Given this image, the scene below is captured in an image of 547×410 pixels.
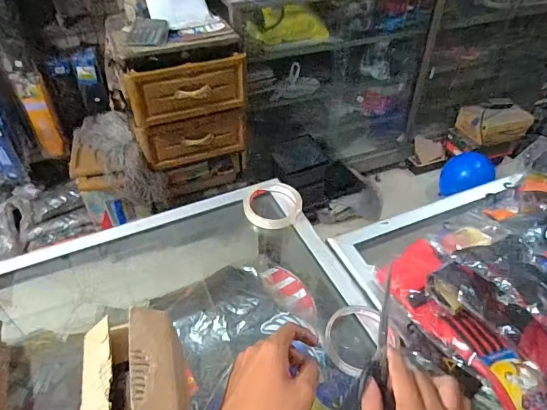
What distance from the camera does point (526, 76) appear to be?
7.470 feet

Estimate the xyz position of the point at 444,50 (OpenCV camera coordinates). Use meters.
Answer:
(0.938, -0.849, 2.208)

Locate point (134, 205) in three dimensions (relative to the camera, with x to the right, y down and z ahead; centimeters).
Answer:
(-52.9, 0.1, 153.0)

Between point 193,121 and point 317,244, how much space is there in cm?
102.5

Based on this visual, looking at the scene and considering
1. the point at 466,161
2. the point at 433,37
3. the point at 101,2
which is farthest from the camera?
the point at 466,161

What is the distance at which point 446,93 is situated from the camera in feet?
7.503

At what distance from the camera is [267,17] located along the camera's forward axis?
62.48 inches

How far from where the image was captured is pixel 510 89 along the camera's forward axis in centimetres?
231.2

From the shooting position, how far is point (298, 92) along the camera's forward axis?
180.0 cm

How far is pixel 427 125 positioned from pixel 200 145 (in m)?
1.472

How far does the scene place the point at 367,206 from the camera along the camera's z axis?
6.776 ft

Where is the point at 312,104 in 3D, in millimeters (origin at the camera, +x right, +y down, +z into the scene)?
(182, -472, 1877)

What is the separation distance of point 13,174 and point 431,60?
1941 millimetres

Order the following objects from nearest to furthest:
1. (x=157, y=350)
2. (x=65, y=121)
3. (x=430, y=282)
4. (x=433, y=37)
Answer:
(x=157, y=350)
(x=430, y=282)
(x=65, y=121)
(x=433, y=37)

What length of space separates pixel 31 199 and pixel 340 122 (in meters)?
1.449

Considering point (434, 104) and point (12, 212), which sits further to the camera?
point (434, 104)

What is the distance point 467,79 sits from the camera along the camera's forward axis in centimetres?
223.0

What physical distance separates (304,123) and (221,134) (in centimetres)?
50.7

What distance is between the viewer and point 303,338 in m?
0.449

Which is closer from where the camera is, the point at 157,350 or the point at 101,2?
the point at 157,350

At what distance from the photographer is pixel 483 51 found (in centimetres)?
214.7

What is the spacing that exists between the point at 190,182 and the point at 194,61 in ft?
1.772

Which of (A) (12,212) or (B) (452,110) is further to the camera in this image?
(B) (452,110)
